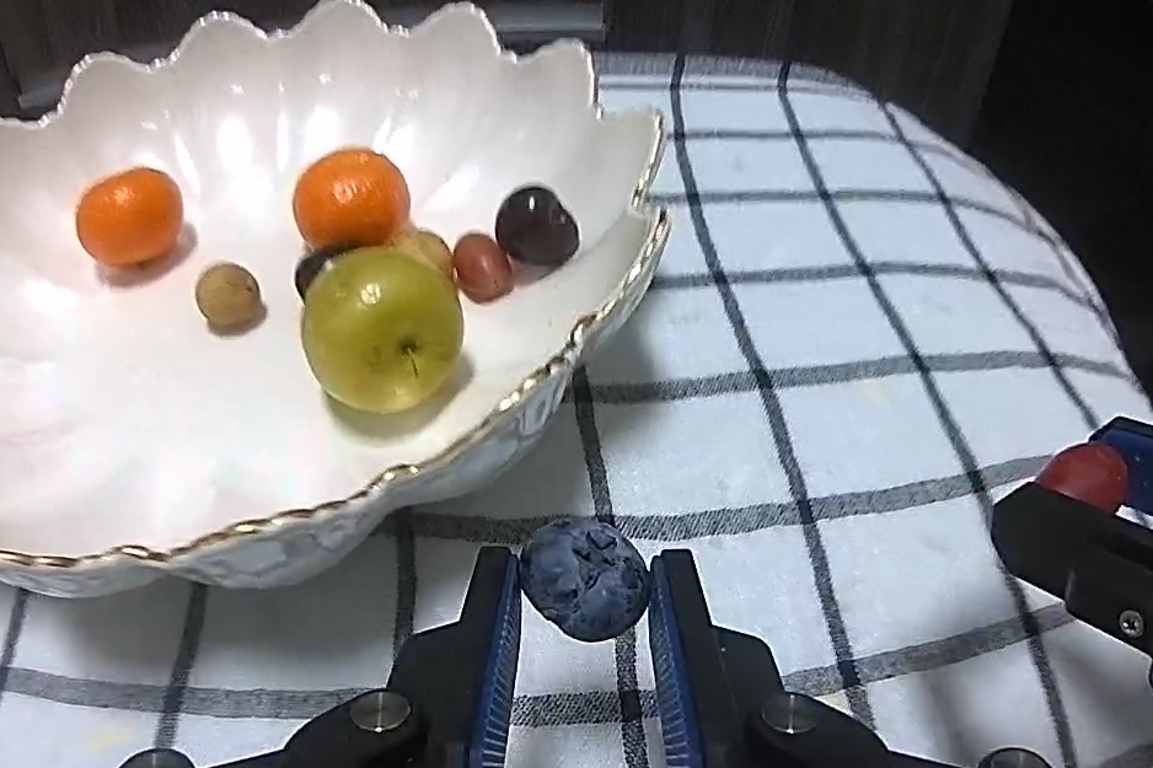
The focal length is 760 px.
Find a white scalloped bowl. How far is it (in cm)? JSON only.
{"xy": [63, 417], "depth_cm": 21.2}
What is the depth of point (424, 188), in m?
0.303
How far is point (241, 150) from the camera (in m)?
0.304
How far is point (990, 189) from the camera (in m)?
0.343
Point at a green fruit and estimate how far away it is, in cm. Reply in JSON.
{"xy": [384, 317], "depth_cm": 19.9}
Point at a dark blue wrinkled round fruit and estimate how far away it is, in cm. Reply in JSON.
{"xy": [582, 573], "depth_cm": 11.7}
